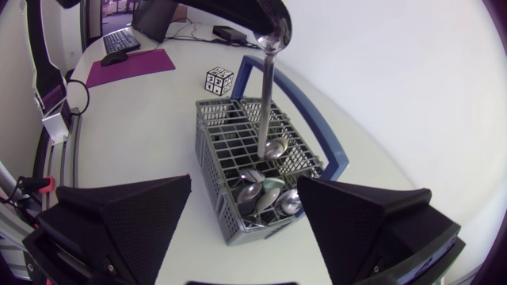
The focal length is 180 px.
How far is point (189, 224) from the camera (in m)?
0.253
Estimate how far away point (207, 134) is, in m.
0.243
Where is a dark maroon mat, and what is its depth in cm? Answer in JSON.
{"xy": [130, 65], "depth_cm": 55.5}
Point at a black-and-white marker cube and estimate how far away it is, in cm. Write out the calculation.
Location: (219, 79)
Opposite edges: (214, 94), (223, 68)
Span in pixels = √((223 - 214)² + (94 - 68)²) = 28 px
Actual span ≈ 8.3 cm
Distance from the camera = focal length · actual span / span in pixels = 180 · 8.3 / 28 = 53.4 cm
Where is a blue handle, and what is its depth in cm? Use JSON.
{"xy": [314, 119], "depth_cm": 15.5}
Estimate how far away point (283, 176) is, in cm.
22.0
